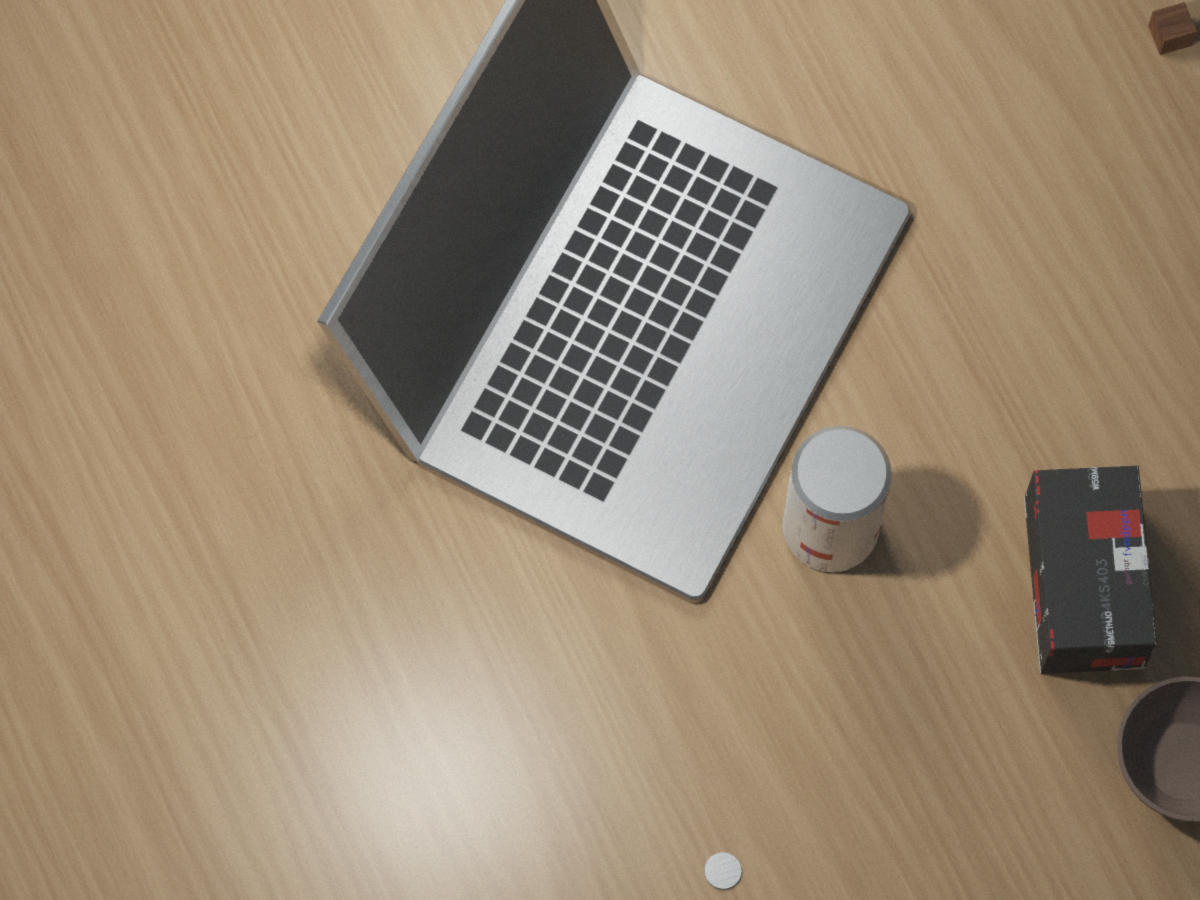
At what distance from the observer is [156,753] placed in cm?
257.3

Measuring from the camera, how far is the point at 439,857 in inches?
100.41

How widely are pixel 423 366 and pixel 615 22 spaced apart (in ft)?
0.931

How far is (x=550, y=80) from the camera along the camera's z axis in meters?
2.607

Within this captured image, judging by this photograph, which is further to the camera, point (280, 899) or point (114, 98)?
point (114, 98)

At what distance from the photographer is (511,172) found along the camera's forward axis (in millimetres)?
2603

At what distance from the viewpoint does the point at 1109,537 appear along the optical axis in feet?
8.400

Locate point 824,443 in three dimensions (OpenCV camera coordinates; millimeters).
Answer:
(147, -4, 2517)

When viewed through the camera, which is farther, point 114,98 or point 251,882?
point 114,98

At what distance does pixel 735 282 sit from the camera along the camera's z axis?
2671mm

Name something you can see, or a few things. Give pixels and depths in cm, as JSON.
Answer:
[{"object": "block", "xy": [1172, 28], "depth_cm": 272.2}, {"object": "can", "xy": [836, 498], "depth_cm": 250.5}]

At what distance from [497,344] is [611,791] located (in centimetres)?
32.4

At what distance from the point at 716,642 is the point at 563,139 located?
0.365 meters

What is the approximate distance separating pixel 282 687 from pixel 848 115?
575mm

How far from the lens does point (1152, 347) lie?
105.12 inches

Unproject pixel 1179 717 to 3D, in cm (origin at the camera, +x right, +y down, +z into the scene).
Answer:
(38.9, 18.0, 257.7)

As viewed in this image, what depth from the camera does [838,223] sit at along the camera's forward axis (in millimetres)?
2686

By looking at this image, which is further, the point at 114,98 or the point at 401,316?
the point at 114,98
